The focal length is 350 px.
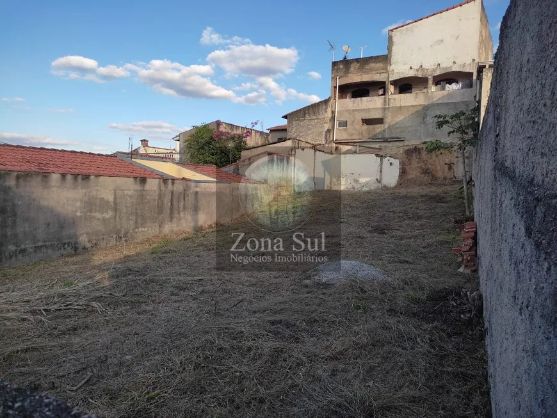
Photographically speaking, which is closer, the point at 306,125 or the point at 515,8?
the point at 515,8

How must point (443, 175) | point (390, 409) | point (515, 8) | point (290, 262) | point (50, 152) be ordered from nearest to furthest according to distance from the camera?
point (515, 8) < point (390, 409) < point (290, 262) < point (50, 152) < point (443, 175)

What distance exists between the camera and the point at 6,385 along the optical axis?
46.7 inches

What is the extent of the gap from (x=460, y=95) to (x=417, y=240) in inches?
523

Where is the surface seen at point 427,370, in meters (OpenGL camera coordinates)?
(1.16, -1.26, -2.72)

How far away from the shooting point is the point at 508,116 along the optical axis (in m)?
2.10

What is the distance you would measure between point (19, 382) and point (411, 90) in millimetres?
22248

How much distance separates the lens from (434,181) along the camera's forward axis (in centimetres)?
1504

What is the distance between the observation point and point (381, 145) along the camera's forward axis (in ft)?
60.5

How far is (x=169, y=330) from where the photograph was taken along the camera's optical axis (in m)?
3.62

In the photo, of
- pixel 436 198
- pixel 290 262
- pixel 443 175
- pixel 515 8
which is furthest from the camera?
pixel 443 175

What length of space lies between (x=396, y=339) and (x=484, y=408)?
0.97 metres

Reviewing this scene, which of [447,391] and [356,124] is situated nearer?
[447,391]

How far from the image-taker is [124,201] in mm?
8984

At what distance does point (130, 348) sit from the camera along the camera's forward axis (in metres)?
3.25

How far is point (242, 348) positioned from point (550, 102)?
2.87 meters

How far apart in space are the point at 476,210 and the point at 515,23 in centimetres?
457

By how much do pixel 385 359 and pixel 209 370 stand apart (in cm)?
146

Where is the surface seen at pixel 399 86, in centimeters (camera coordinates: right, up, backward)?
(729, 735, -2095)

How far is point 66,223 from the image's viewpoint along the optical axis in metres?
7.70

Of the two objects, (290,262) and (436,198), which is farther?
(436,198)

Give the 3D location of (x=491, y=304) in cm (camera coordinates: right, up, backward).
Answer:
(156, -70, -255)

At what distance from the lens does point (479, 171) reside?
5.26 m
